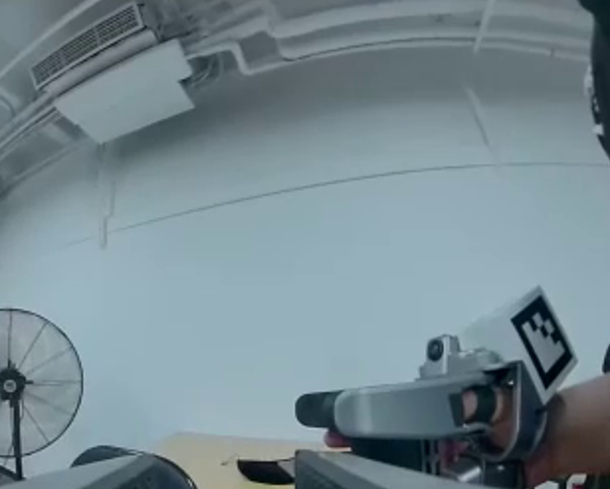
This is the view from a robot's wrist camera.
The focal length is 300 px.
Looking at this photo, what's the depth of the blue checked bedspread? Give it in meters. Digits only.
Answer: No blue checked bedspread in this image.
Is there a standing fan in this image?
Answer: Yep.
Which lies at the greater depth: the point at 214,250 or the point at 349,341?
Answer: point at 214,250
What depth would a depth sensor at the camera report for the point at 250,278? Give it in meters. Digits only.
Answer: 1.76
